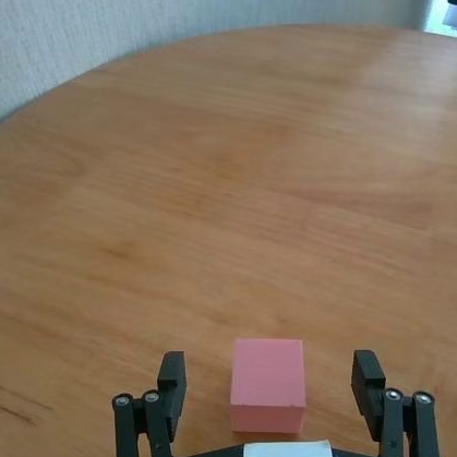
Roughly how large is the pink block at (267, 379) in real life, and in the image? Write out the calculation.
Real size: about 4.0 cm
Opposite edges: (267, 339), (267, 431)
Apparent size = 431 - 339 = 92 px
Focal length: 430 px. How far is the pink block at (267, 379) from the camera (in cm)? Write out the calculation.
Depth = focal length * real size / apparent size = 430 * 4.0 / 92 = 18.7 cm
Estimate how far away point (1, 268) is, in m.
0.257
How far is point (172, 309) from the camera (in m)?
0.235
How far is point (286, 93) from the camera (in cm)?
38.7
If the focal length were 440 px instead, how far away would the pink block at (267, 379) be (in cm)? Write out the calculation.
Depth = focal length * real size / apparent size = 440 * 4.0 / 92 = 19.1 cm
